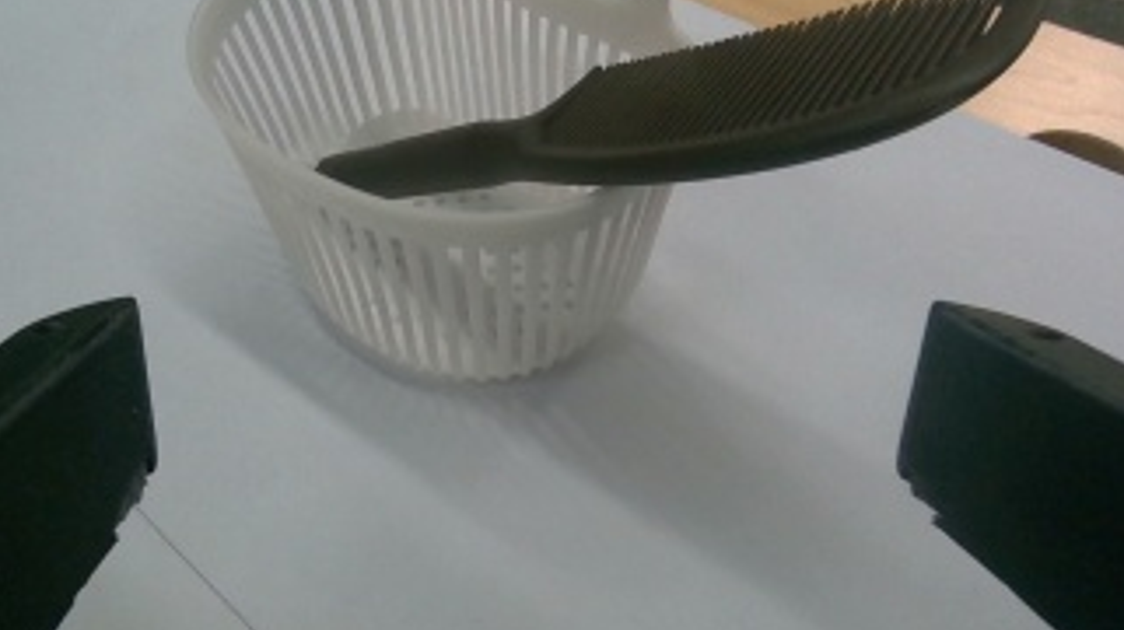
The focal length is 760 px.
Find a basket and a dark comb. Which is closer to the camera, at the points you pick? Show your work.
Basket: at (379, 33), depth ~ 26.5 cm
Dark comb: at (772, 99), depth ~ 13.9 cm
Depths: 13.9 < 26.5
Closer: dark comb
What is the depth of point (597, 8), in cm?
19.9
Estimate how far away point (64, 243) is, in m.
0.290
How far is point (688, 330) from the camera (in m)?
0.247
